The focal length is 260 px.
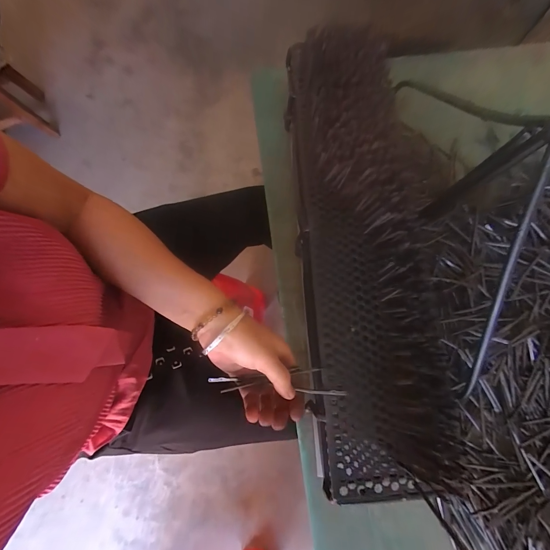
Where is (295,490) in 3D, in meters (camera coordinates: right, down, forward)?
(0.066, 0.683, 0.841)

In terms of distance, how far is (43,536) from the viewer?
2.725 ft

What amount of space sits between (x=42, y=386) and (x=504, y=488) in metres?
0.52

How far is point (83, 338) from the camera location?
232mm

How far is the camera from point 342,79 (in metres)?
0.35

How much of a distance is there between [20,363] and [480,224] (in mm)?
566

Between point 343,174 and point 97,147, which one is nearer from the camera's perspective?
point 343,174

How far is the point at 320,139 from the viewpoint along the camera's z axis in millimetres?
347

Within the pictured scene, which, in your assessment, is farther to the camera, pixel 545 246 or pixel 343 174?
pixel 545 246

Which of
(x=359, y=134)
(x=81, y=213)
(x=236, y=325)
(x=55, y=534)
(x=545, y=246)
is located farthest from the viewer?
(x=55, y=534)

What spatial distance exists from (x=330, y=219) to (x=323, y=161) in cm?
7.6

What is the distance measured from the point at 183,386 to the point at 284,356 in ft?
0.68

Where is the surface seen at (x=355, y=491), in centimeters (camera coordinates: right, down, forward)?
(8.1, 21.8, 26.7)

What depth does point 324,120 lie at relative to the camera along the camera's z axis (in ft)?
1.13

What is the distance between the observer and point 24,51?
121.9cm

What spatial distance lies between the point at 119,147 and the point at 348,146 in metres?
1.31

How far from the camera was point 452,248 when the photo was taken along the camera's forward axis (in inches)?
16.01

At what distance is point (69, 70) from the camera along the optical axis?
4.402 feet

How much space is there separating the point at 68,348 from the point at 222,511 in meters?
0.93

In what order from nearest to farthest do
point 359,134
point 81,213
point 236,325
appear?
1. point 236,325
2. point 81,213
3. point 359,134

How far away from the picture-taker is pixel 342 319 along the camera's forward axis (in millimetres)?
306

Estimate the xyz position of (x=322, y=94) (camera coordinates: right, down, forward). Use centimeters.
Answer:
(6.4, -24.1, 35.4)
